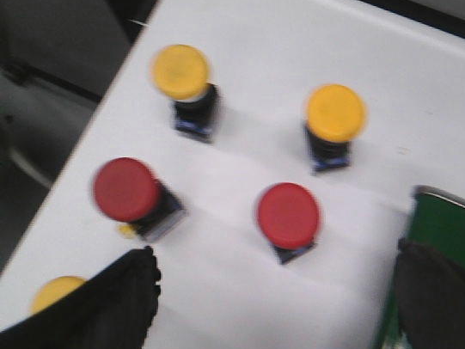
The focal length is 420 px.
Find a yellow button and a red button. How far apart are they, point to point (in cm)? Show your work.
Yellow button: pixel (337, 112), depth ≈ 26.0 cm
Red button: pixel (289, 215), depth ≈ 23.9 cm
Gap across the image ≈ 6.9 cm
Depth gap = 26.0 − 23.9 = 2.1 cm
Distance = √(gap across the image² + depth gap²) = √(6.9² + 2.1²) = 7.2 cm
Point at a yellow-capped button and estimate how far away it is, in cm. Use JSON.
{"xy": [58, 288], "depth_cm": 22.7}
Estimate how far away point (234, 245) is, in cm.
30.8
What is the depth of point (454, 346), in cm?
8.4
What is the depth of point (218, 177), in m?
0.323
